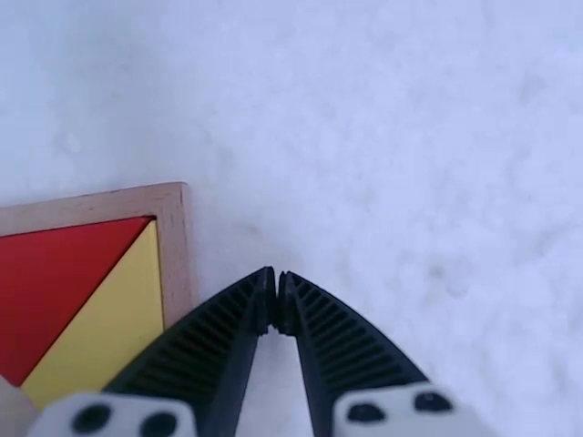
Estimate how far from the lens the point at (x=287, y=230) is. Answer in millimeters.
Approx. 139 millimeters.

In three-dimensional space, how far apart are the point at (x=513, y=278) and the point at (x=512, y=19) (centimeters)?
Approx. 8.7 centimeters.

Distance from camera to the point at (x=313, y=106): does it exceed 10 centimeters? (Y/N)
Y.

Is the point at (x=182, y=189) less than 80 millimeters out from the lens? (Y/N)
N.

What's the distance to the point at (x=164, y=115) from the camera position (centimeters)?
Approx. 14.7 centimeters.

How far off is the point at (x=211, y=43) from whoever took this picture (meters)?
Approx. 0.148 meters.

